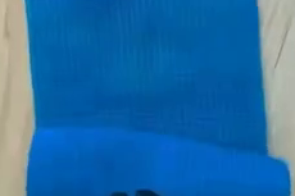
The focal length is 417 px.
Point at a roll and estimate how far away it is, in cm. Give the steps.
Location: (158, 176)
Endpoints: (30, 64), (260, 56)
Span in the image = √((260 - 30)² + (64 - 56)²) = 230 px
Real span ≈ 10.2 cm
Distance = focal length × real span / span in the image = 417 × 10.2 / 230 = 18.5 cm
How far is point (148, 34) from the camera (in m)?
0.184
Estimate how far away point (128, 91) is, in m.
0.186
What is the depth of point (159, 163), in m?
0.181
